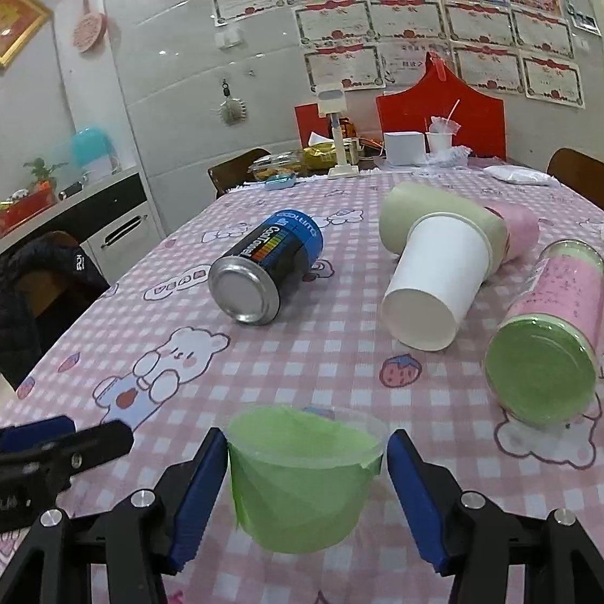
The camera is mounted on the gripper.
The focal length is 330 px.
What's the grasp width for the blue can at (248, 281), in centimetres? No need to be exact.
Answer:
Around 6 centimetres, I'd say.
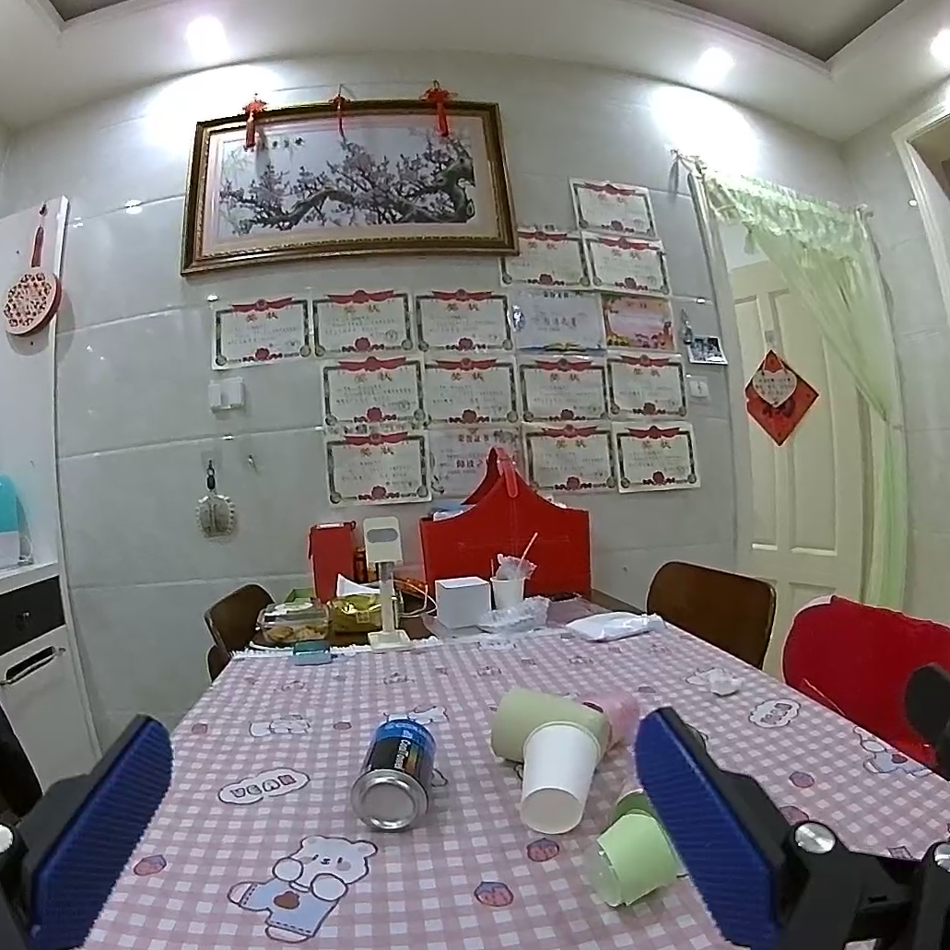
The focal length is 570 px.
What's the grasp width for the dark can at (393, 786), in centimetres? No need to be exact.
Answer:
Around 6 centimetres, I'd say.
